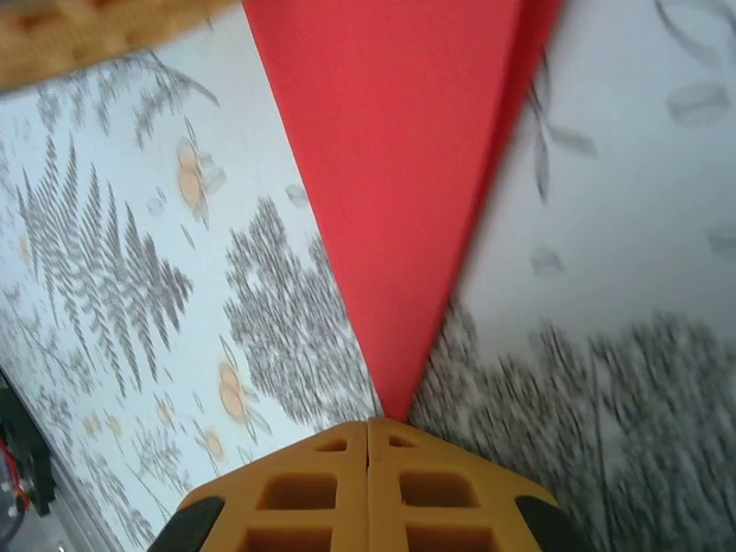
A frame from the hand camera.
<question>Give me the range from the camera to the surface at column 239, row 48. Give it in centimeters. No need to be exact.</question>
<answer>About 10 centimeters.</answer>
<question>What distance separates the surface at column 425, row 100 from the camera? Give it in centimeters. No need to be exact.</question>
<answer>Somewhere near 7 centimeters.</answer>
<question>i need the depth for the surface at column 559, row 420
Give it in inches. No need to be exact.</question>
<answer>3 inches from the camera.</answer>
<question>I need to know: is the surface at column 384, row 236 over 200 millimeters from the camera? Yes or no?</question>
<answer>No.</answer>
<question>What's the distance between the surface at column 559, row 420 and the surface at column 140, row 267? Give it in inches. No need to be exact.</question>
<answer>Close to 5 inches.</answer>
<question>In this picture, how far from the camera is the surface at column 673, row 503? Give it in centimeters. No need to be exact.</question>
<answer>6 centimeters or so.</answer>
